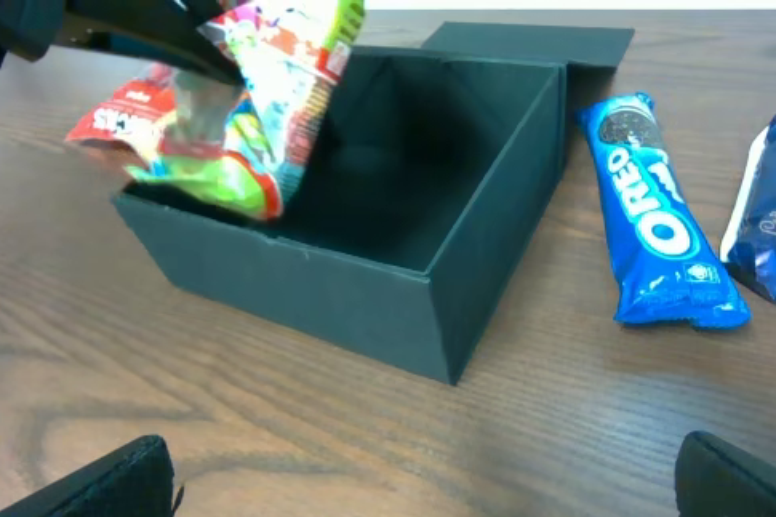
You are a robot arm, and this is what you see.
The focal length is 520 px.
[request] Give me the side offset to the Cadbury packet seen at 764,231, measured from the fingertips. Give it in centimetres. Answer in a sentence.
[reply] Taken left-right from the claw, the Cadbury packet seen at 764,231 is located 17.5cm right.
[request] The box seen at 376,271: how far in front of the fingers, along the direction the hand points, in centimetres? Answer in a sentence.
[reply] Depth-wise, along the approach, the box seen at 376,271 lies in front of the fingers by 12.3cm.
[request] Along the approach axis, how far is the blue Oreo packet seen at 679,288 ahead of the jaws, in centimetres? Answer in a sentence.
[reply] Along the tool axis, the blue Oreo packet seen at 679,288 sits beyond the tool tip by 14.7cm.
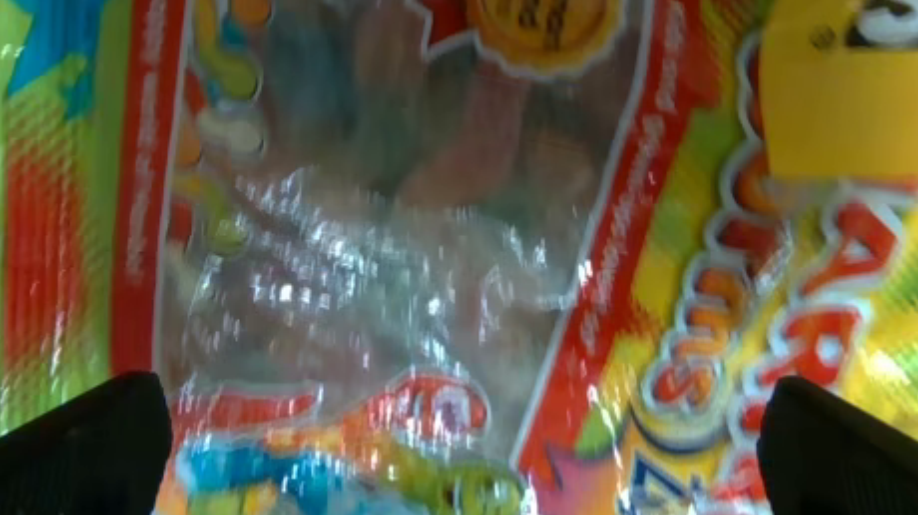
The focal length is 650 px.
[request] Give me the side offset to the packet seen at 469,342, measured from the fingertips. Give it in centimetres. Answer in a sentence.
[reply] Taken left-right from the claw, the packet seen at 469,342 is located 0.3cm right.
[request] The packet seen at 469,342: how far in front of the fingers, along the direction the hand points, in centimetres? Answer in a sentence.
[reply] Depth-wise, along the approach, the packet seen at 469,342 lies in front of the fingers by 2.9cm.
